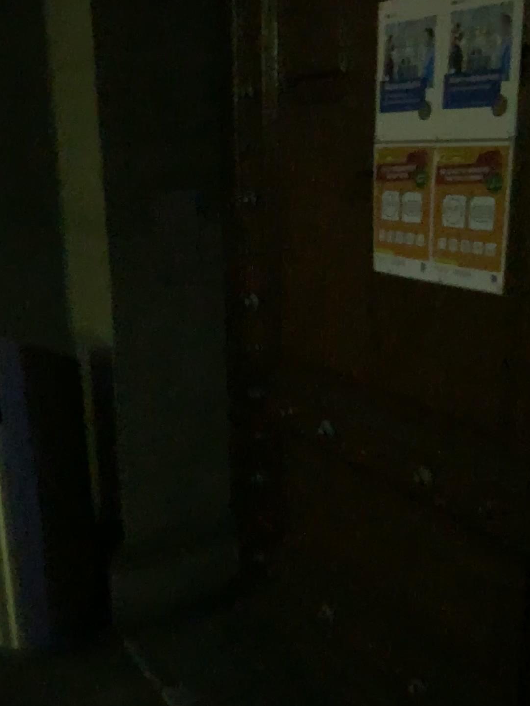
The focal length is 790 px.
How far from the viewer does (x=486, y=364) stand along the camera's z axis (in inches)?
66.3

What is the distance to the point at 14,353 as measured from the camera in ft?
7.33

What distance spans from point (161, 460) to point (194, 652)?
0.61 m

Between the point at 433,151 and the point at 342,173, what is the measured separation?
35 centimetres

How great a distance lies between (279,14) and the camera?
7.09 ft

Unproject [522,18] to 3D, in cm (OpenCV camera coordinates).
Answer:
(48, -63, 148)

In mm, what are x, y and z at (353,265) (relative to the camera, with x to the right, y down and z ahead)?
(227, -225, 2029)

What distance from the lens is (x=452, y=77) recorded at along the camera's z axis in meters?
1.64

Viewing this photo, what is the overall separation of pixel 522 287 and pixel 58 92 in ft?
5.38

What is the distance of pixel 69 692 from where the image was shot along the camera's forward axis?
229 cm

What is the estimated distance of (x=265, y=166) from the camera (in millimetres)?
2340

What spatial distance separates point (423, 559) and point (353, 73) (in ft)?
3.95

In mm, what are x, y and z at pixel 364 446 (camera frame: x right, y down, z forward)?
(265, 248, 2100)

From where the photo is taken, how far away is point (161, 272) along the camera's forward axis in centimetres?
248

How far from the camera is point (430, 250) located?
5.80 ft

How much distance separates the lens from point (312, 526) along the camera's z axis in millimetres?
2402
